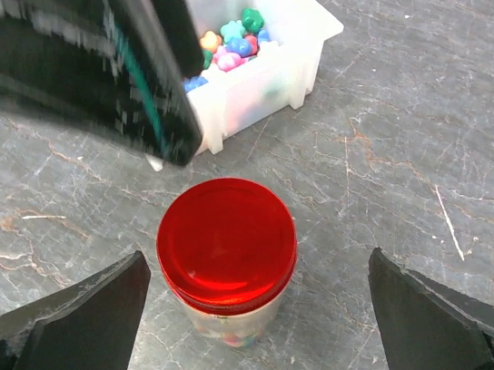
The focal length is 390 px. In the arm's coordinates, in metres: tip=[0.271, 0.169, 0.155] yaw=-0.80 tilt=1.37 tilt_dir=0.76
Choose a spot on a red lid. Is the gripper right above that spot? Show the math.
Red lid: pixel (227, 242)
Going straight down, the gripper lands at: (255, 278)
Error right in the picture: about -0.013 m
Error up in the picture: about 0.017 m
Picture right, in the arm's axes = (cos(yaw), sin(yaw)) = (cos(-0.80), sin(-0.80)) = (0.697, -0.717)
Picture up, in the arm's axes = (-sin(yaw), cos(yaw)) = (0.717, 0.697)
Move = error right * picture right + error up * picture up = -0.013 * (0.697, -0.717) + 0.017 * (0.717, 0.697) = (0.003, 0.021) m
New position = tip + move = (0.271, 0.169) + (0.003, 0.021) = (0.274, 0.190) m
Length of the move = sqrt(0.003^2 + 0.021^2) = 0.021 m
Lined up (within 0.02 m)? 0.021 >= 0.02, so no
